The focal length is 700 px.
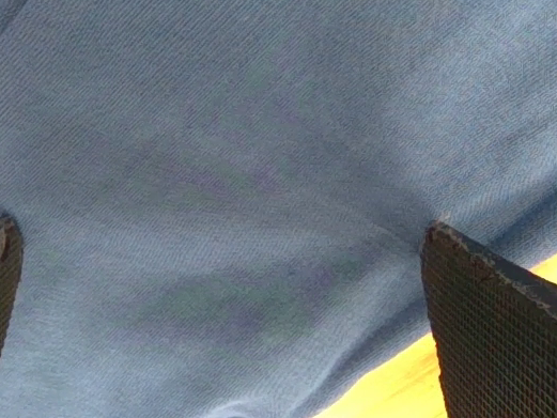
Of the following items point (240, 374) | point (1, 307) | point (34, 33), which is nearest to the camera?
point (34, 33)

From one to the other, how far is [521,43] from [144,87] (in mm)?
69

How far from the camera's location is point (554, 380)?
93 millimetres

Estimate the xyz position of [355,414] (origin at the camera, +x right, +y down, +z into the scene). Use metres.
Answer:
(0.025, 0.067, 0.238)

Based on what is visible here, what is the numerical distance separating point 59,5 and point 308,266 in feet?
0.274

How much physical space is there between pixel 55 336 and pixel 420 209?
3.56 inches

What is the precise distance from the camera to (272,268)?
164 millimetres

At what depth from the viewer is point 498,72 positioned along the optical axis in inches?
5.16

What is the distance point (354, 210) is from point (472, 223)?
0.092ft

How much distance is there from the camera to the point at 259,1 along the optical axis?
114 mm

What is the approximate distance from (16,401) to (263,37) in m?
0.116

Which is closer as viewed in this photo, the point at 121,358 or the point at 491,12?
the point at 491,12

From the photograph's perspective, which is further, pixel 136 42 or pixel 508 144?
pixel 508 144

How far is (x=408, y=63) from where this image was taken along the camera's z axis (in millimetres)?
127

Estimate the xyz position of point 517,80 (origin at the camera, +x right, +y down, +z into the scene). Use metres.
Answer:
(0.045, -0.025, 0.134)

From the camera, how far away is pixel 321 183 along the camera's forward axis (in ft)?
0.482

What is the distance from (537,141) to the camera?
146 mm

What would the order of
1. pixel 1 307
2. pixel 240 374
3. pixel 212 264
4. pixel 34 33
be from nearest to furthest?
pixel 34 33
pixel 1 307
pixel 212 264
pixel 240 374

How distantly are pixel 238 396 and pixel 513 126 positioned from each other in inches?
3.82

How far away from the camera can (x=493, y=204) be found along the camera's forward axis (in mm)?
158

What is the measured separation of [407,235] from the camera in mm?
162

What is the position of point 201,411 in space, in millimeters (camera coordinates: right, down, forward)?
(-21, 53, 186)
